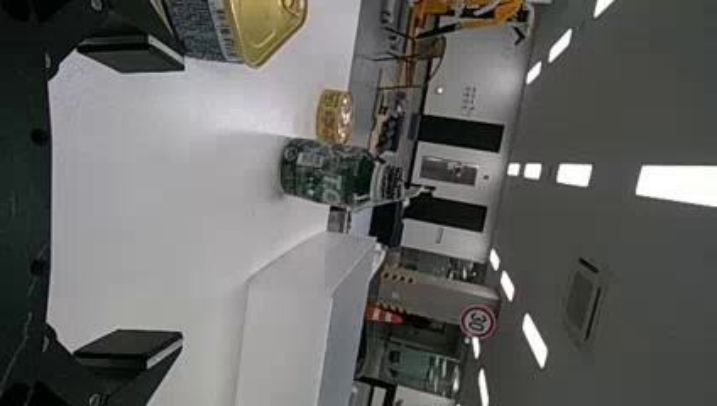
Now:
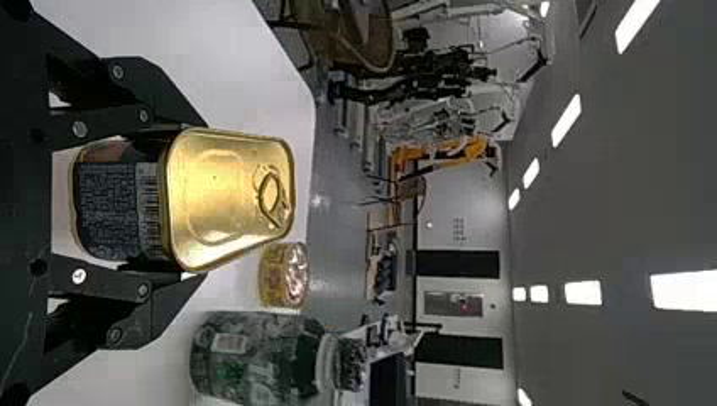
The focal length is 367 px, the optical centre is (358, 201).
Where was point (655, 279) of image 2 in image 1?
[645, 169]
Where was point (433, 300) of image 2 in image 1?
[431, 165]
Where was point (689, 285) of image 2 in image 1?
[673, 177]
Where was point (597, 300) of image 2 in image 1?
[585, 182]
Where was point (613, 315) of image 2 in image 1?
[594, 196]
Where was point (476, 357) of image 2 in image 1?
[460, 220]
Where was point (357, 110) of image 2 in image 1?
out of view
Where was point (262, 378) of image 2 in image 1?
[333, 185]
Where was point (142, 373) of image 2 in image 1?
[258, 170]
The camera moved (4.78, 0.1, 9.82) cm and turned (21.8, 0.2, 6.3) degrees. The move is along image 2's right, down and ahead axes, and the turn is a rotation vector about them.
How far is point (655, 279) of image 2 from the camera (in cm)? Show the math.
Match in image 1: (645, 169)
Lens distortion: small
With the camera's turn undone = (645, 169) rotated by (-21.8, -0.2, -6.3) degrees = (652, 279)
Disparity in x = 652 - 655 = -3 px, too small to triangulate
Depth by eye ≈ 303.2 cm
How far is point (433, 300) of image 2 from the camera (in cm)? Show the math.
Match in image 1: (431, 165)
Lens distortion: small
With the camera's turn undone = (431, 165) rotated by (-21.8, -0.2, -6.3) degrees = (435, 299)
Disparity in x = 435 - 433 = 2 px, too small to triangulate
Depth by eye ≈ 809.1 cm
